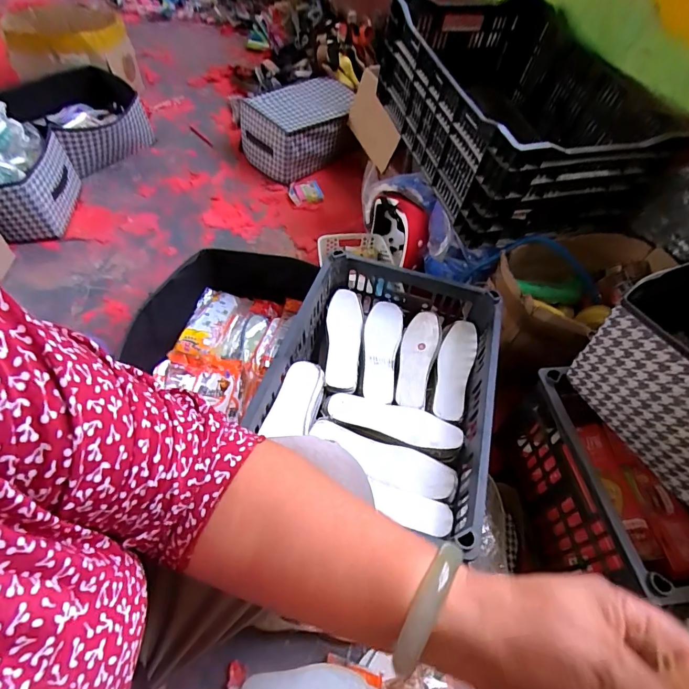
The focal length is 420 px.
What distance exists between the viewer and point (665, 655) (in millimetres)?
205

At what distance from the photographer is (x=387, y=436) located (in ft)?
2.247

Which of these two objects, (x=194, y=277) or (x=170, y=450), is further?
(x=194, y=277)

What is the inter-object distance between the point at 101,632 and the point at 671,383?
0.623 m

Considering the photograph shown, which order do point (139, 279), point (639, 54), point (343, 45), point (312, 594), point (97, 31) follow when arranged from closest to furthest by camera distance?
point (312, 594), point (639, 54), point (139, 279), point (343, 45), point (97, 31)

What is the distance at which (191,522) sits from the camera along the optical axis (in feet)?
0.886

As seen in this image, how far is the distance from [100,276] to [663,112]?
1.396m

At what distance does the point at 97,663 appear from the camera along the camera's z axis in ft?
0.707

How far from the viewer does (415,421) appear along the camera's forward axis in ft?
2.308

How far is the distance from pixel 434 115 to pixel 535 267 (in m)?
0.398

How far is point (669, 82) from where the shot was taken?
2.779 feet

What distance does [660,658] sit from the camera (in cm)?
20.5

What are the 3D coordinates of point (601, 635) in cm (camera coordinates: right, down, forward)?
(12.3, 13.9, 19.9)

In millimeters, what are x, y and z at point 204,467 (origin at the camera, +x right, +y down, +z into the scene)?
(-93, 81, 276)

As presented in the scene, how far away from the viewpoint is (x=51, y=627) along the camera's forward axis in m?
0.186

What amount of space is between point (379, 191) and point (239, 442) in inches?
38.71

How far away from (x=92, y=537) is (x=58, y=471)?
0.215ft

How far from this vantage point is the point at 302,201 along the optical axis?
1.416 meters

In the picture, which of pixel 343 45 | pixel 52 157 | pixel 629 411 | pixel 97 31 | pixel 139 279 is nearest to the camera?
pixel 629 411

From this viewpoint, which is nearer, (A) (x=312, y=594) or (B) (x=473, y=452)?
(A) (x=312, y=594)

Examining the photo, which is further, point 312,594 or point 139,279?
point 139,279

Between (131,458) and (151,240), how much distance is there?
1.198 m

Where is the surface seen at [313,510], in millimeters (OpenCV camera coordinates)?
(-20, 107, 269)
